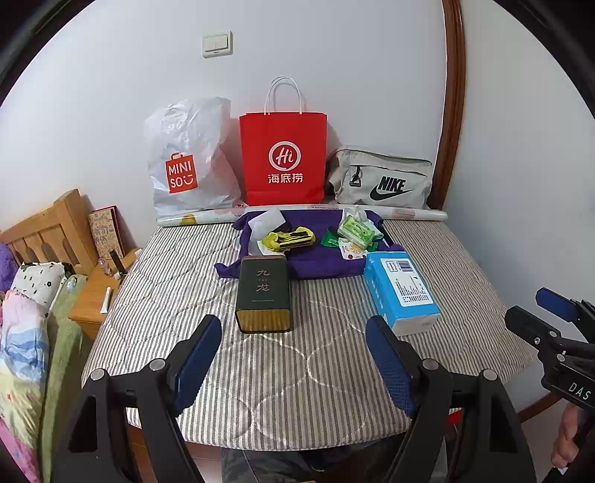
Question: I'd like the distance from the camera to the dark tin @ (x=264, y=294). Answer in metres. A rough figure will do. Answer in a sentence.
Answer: The camera sees the dark tin @ (x=264, y=294) at a depth of 0.33 metres.

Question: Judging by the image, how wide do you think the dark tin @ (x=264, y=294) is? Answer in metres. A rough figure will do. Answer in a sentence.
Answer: In reality, the dark tin @ (x=264, y=294) is 0.08 metres wide.

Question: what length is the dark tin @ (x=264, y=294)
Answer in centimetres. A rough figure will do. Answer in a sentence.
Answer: The longest measurement of the dark tin @ (x=264, y=294) is around 13 centimetres.

